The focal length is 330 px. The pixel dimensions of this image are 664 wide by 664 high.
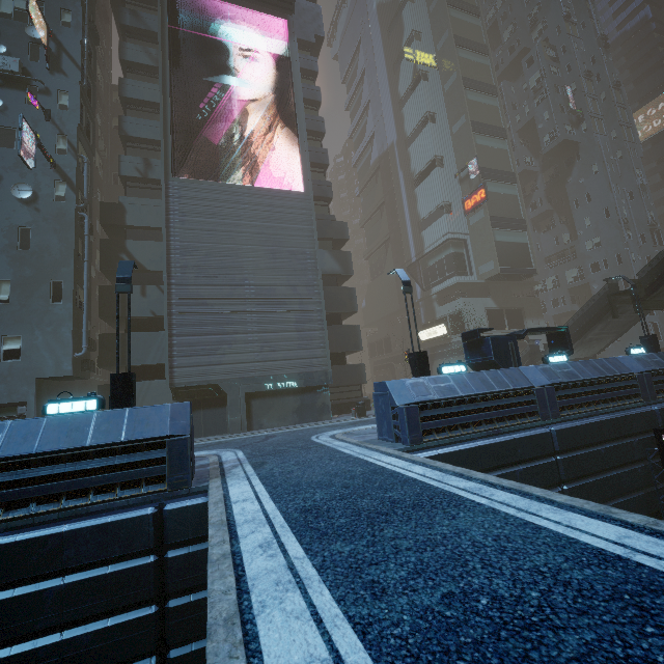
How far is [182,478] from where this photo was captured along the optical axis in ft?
25.5

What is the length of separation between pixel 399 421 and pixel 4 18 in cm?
3212

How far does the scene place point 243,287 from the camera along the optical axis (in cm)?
1998

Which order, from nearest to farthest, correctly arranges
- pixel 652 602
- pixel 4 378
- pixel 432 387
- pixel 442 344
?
pixel 652 602
pixel 432 387
pixel 4 378
pixel 442 344

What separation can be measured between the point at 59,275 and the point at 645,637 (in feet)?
78.5

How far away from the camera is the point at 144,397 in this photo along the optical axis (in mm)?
19734

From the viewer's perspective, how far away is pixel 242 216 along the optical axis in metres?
20.8

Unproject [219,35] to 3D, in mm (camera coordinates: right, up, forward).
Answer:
(-14071, 37026, 41500)

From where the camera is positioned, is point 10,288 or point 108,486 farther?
point 10,288

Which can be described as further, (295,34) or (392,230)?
(392,230)

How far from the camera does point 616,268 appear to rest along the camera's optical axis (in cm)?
4006

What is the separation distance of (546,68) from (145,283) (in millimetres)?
56252

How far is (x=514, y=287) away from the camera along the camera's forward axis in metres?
41.5

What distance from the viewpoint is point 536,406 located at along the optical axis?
1192 cm

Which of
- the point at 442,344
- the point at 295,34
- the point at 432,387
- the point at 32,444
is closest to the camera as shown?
the point at 32,444

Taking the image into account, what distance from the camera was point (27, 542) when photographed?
6.34m

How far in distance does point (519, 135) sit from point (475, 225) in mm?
23018

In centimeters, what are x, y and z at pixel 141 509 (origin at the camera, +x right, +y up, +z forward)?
(-408, -381, 711)

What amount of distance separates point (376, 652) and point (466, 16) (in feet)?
200

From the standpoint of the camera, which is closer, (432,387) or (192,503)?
(192,503)

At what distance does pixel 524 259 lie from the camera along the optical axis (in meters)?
37.4

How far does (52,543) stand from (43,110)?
78.7 ft

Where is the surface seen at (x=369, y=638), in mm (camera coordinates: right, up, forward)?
(295, -2392, 2590)
